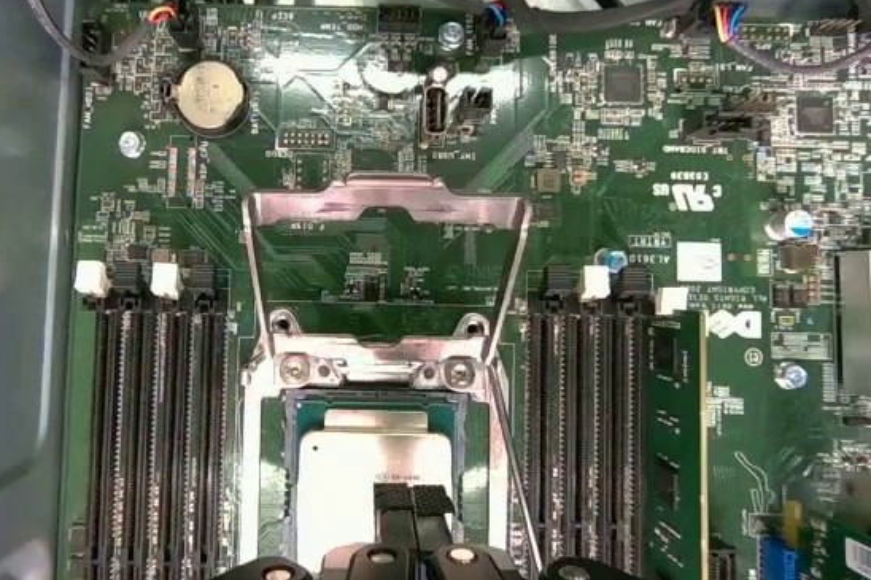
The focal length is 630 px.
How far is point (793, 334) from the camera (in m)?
0.18
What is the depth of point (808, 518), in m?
0.17
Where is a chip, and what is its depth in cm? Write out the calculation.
Pixel: (622, 78)
Edge pixels: (603, 85), (642, 85)
Apparent span = 642 - 603 = 39 px
Real span ≈ 1.2 cm
Distance = focal length · real span / apparent span = 630 · 1.2 / 39 = 19.4 cm
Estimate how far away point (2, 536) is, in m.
0.16
